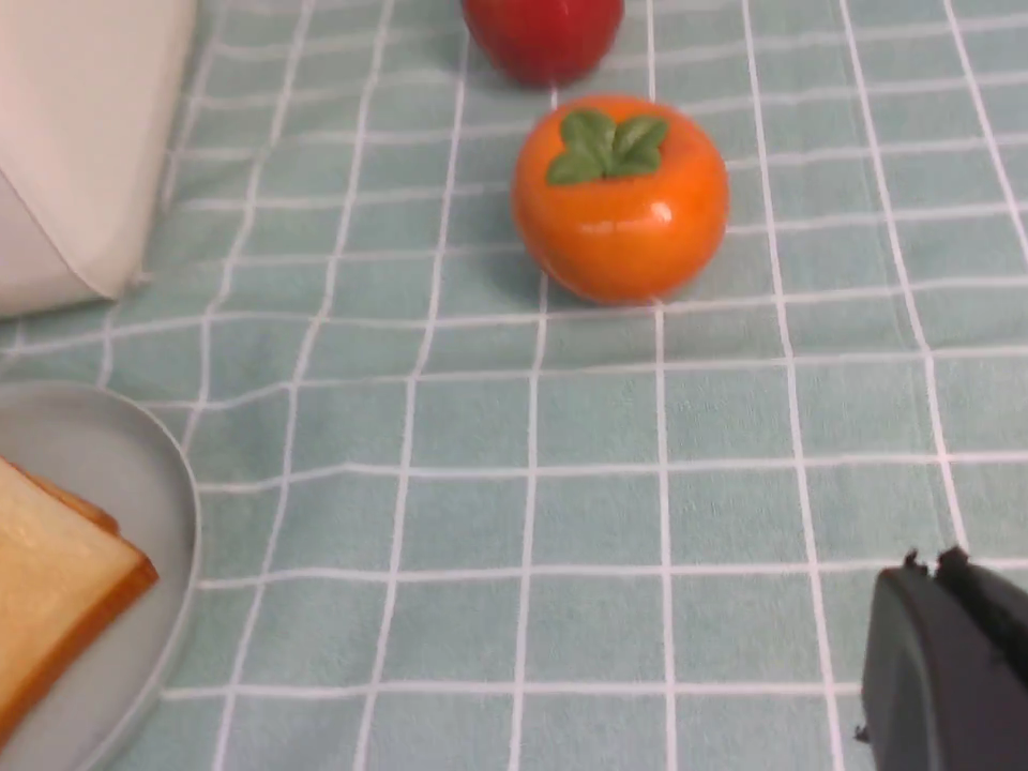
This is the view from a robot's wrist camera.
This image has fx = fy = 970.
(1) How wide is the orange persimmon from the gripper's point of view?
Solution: 3.3 in
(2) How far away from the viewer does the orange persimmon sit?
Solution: 13.8 in
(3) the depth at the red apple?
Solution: 17.6 in
